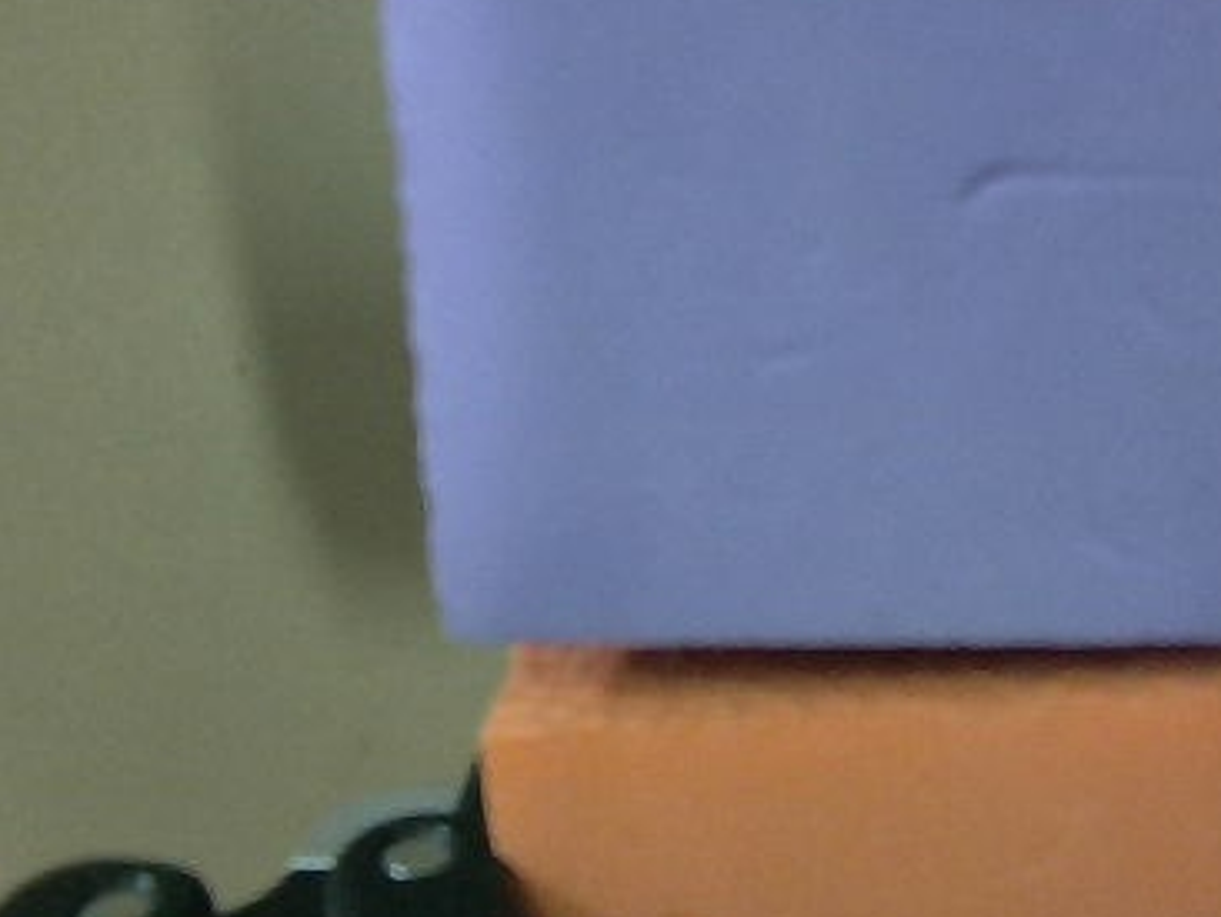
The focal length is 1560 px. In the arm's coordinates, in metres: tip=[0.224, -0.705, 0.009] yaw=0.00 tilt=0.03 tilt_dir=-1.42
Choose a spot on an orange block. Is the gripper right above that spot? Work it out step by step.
Orange block: at (915, 861)
Spot straight below the gripper: (877, 696)
Error right in the image ≈ 0.000 m
Error up in the image ≈ 0.015 m (measured in the arm's xy plane; from this camera angle, the point appears below the landing spot)
Image right, in the arm's axes = (cos(yaw), sin(yaw)) = (cos(0.00), sin(0.00)) = (1.000, 0.000)
Image up, in the arm's axes = (-sin(yaw), cos(yaw)) = (0.000, 1.000)
Move = error right × image right + error up × image up = 0.000 × (1.000, 0.000) + 0.015 × (0.000, 1.000) = (0.000, 0.015) m
New position = tip + move = (0.224, -0.705) + (0.000, 0.015) = (0.224, -0.690) m
Distance to move = √(0.000² + 0.015²) = 0.015 m
Lined up (within 0.02 m)? 0.015 < 0.02, so yes
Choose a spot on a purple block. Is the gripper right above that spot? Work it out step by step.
Purple block: at (909, 141)
Spot straight below the gripper: (877, 696)
Error right in the image ≈ -0.001 m
Error up in the image ≈ 0.063 m
Image right, in the arm's axes = (cos(yaw), sin(yaw)) = (cos(0.00), sin(0.00)) = (1.000, 0.000)
Image up, in the arm's axes = (-sin(yaw), cos(yaw)) = (0.000, 1.000)
Move = error right × image right + error up × image up = -0.001 × (1.000, 0.000) + 0.063 × (0.000, 1.000) = (-0.001, 0.063) m
New position = tip + move = (0.224, -0.705) + (-0.001, 0.063) = (0.223, -0.642) m
Distance to move = √((-0.001)² + 0.063²) = 0.063 m
Lined up (within 0.02 m)? 0.063 ≥ 0.02, so no
